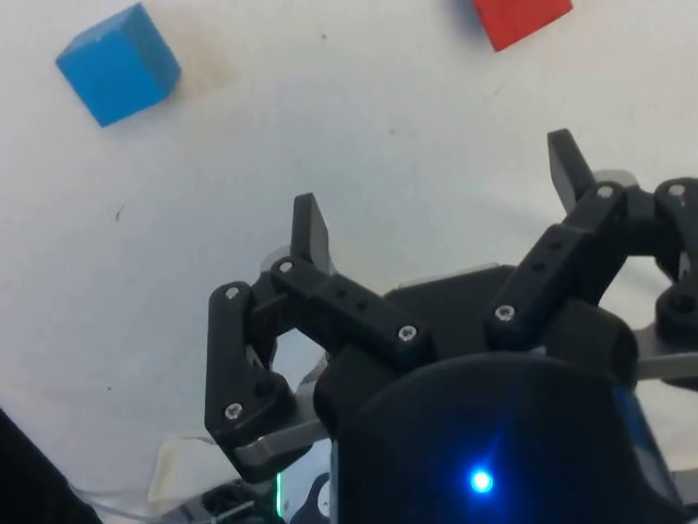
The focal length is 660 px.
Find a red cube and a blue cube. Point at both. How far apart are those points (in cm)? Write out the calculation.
Red cube: at (509, 21), depth ≈ 39.0 cm
Blue cube: at (120, 66), depth ≈ 40.5 cm
Offset in the image plane ≈ 23.3 cm
Depth offset = 40.5 − 39.0 = 1.5 cm
Distance = √(offset in the image plane² + depth offset²) = √(23.3² + 1.5²) = 23.3 cm
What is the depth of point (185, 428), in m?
0.698
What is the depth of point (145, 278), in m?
0.572
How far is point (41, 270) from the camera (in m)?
0.566
